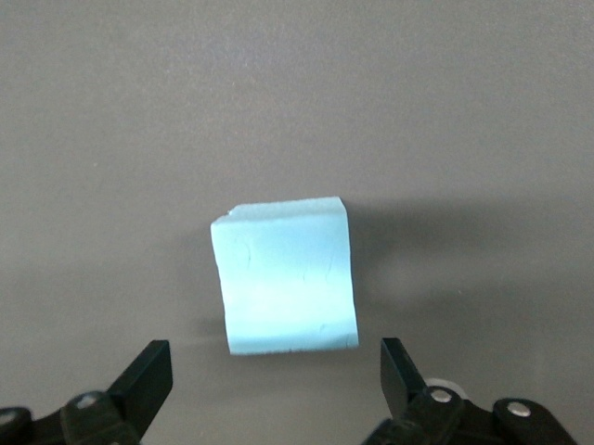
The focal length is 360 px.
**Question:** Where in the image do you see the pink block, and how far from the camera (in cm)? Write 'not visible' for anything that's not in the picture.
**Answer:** not visible

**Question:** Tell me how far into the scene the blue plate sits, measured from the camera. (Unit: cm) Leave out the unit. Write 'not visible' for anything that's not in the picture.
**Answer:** not visible

**Question:** Which is nearest the camera out of the light blue block and pixel (389, 140)? Write 'not visible' for anything that's not in the picture.
**Answer:** light blue block

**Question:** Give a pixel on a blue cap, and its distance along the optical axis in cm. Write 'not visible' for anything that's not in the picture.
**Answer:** not visible

